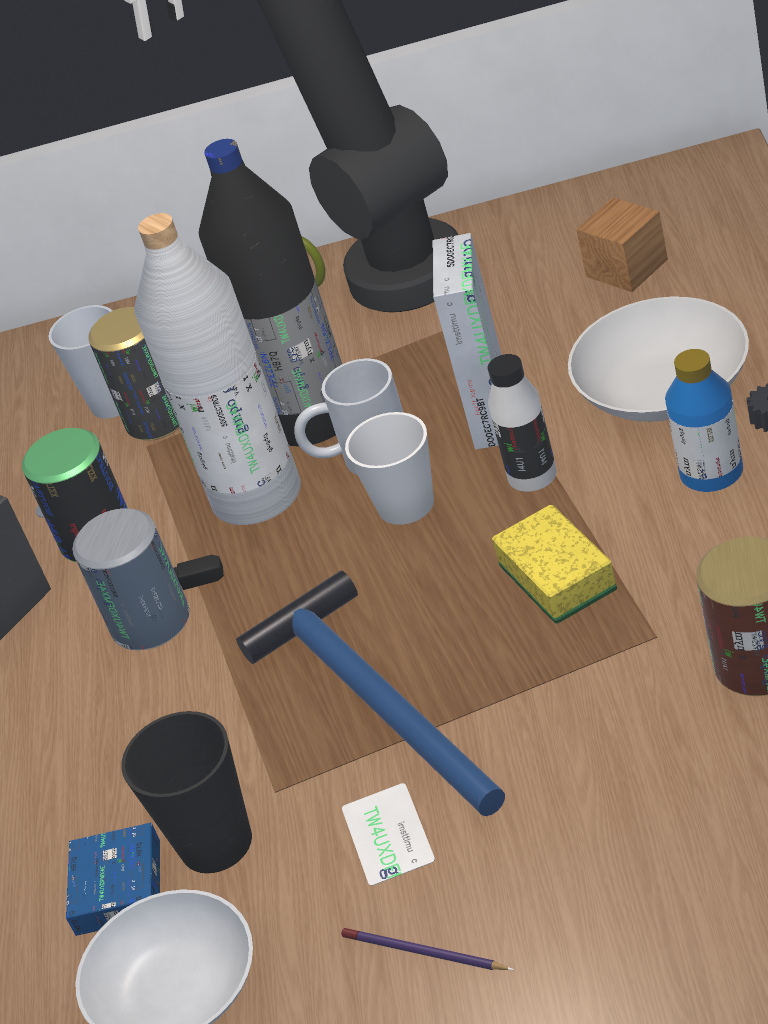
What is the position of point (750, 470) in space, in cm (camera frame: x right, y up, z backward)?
(32.1, 3.6, -180.6)

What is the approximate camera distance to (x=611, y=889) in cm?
151.2

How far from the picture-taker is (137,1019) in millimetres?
1522

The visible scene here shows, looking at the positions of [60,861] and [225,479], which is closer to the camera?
[60,861]

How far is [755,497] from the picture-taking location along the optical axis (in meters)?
1.779

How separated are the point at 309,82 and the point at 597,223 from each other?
314mm

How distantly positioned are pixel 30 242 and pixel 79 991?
930mm

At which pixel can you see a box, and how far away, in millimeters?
(110, 875), 1604 millimeters

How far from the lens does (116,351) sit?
196.0 cm

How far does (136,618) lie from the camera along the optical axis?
1.788m

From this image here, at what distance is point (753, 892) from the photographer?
1.481m

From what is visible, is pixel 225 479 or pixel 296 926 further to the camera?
pixel 225 479

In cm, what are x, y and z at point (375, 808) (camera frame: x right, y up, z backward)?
(-0.7, -23.3, -162.2)

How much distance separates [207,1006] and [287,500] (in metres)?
0.546

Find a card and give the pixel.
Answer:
(387, 834)

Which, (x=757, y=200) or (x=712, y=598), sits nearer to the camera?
(x=712, y=598)

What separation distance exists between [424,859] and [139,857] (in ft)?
0.739

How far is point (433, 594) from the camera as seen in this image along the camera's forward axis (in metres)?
1.784

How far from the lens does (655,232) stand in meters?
2.028
